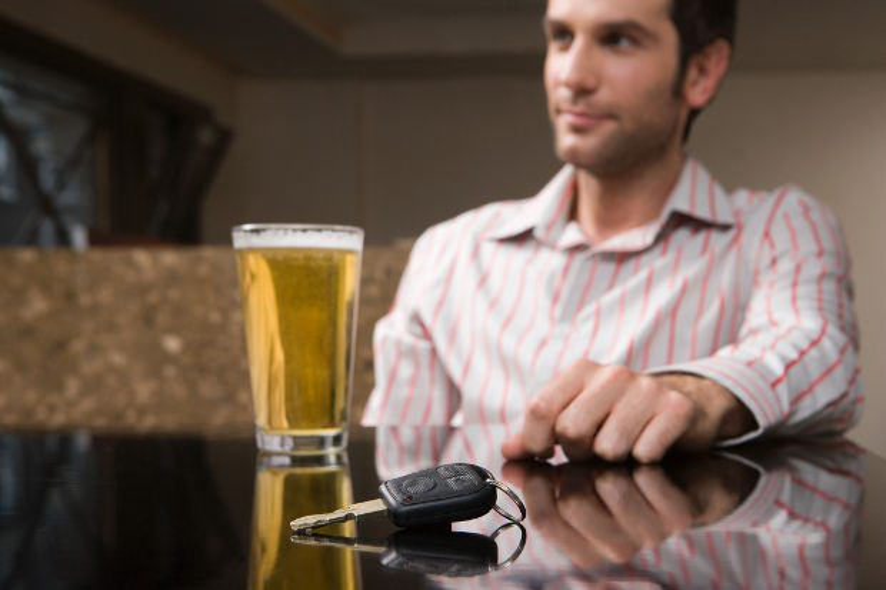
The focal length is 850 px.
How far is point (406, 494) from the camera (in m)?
0.38
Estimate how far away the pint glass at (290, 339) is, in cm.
58.8
